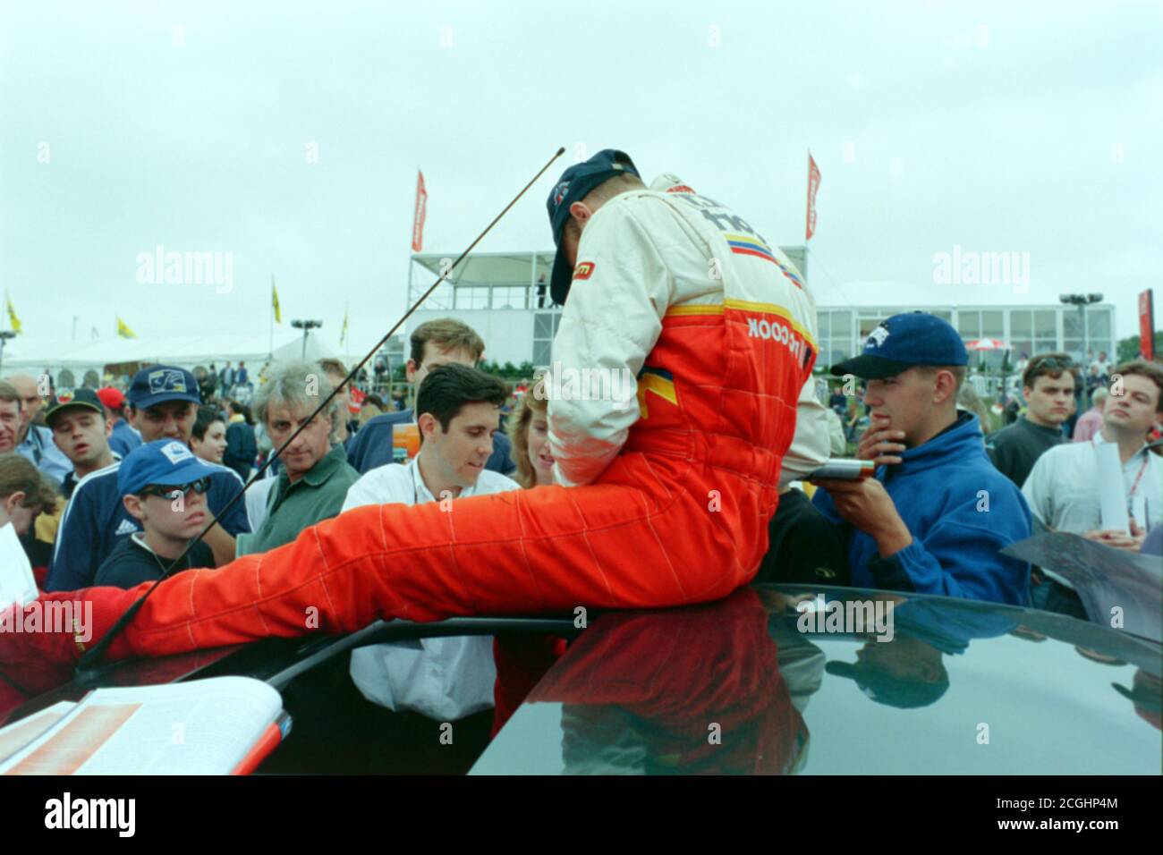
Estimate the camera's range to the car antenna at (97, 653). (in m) Close to 1.42 meters.
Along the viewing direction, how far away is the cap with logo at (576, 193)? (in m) About 1.88 meters.
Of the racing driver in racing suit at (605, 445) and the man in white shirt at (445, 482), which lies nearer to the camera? I'd say the racing driver in racing suit.
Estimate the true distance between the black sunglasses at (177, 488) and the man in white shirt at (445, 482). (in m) Around 0.52 meters.
